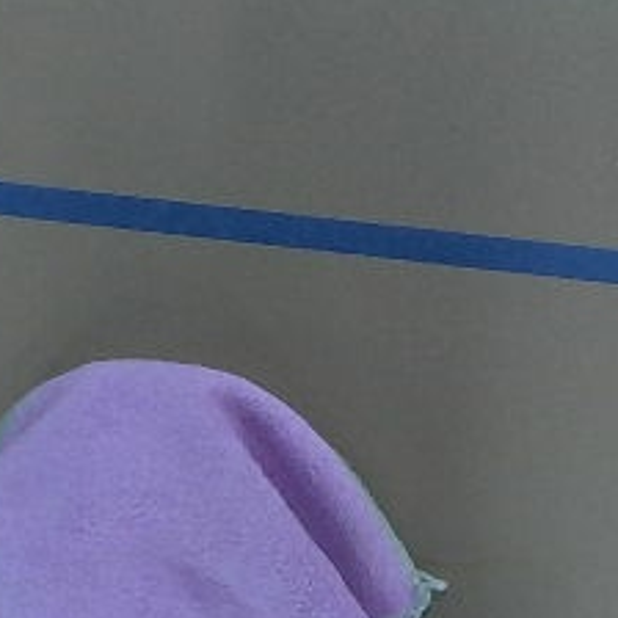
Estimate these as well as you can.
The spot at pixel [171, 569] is 0.038m above the table.
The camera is 0.377m above the table.
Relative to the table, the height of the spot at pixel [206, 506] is 0.039m.
